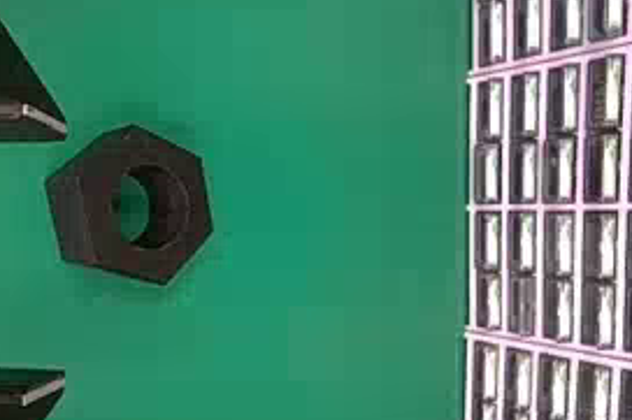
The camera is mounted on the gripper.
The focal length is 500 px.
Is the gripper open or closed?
It is open.
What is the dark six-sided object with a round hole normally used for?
It is normally screwed onto a bolt to fasten parts together.
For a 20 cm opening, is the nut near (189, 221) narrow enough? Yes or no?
Yes
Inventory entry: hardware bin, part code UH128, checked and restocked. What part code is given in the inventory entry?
UH128
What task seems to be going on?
Picking up a hex nut
